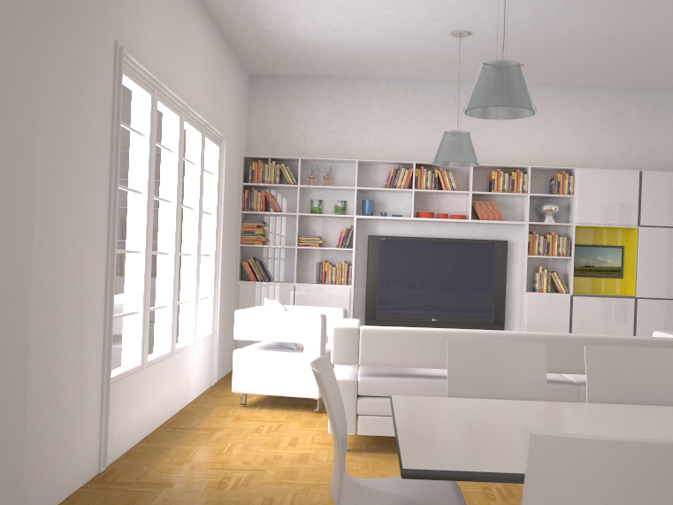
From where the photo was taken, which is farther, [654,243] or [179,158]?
[654,243]

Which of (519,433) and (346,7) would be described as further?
(346,7)

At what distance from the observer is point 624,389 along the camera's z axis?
3679mm

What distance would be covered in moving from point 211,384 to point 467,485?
3.87 meters

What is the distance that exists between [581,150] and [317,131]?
3.19m

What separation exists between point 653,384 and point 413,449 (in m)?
1.83

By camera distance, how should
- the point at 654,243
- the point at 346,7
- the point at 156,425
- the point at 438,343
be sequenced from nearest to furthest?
the point at 438,343, the point at 156,425, the point at 346,7, the point at 654,243

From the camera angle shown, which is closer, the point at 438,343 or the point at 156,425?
the point at 438,343

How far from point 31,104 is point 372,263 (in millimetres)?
6411

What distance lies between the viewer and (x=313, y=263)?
30.9 ft

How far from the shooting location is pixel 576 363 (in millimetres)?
5198

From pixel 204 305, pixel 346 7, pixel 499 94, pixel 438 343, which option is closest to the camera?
pixel 499 94

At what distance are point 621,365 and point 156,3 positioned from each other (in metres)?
3.86

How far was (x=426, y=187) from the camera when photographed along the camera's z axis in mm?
9135

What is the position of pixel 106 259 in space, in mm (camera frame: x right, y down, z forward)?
(-1339, 42, 4619)

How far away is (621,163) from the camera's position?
9.35 meters

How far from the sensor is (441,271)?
9.26m

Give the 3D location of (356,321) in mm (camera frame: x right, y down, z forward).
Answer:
(151, 508, 5769)

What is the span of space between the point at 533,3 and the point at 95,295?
14.1ft

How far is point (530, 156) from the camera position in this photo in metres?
9.40

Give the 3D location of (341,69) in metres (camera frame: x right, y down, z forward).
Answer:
(0.06, -2.11, 9.05)

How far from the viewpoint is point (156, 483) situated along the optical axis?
443 centimetres

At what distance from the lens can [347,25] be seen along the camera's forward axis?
736cm
